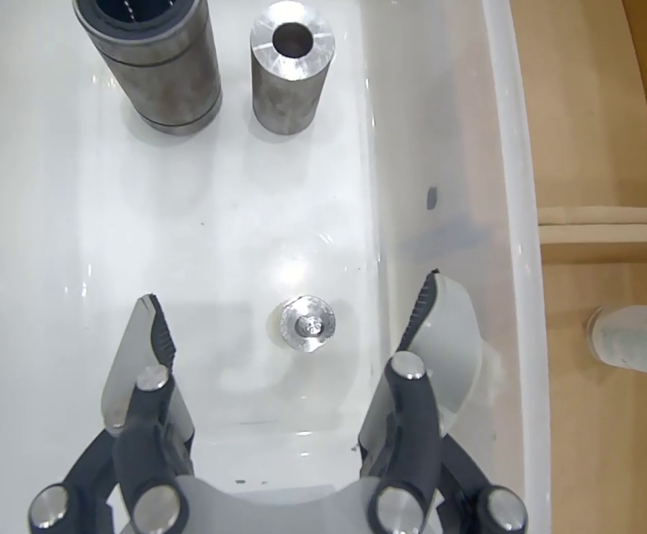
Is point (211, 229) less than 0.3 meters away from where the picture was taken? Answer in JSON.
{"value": true}
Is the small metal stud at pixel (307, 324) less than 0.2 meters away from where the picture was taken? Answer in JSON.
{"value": true}
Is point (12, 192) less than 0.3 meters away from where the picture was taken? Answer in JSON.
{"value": true}
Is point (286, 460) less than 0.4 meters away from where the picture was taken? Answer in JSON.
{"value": true}
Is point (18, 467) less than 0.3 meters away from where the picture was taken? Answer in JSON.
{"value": true}
